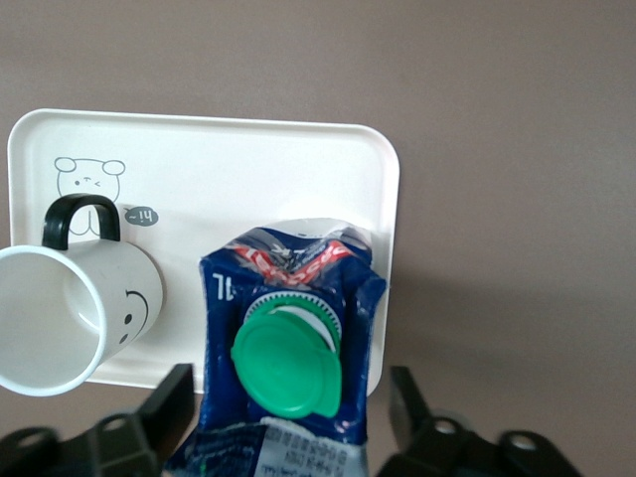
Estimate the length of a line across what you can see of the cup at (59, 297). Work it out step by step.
Real size ≈ 8.6 cm
Edges: (18, 245), (108, 358)
Size in pixels = √((108 − 18)² + (358 − 245)²) = 144 px
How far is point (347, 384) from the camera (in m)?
0.113
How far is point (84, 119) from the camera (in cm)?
30.7
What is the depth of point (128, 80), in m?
0.302
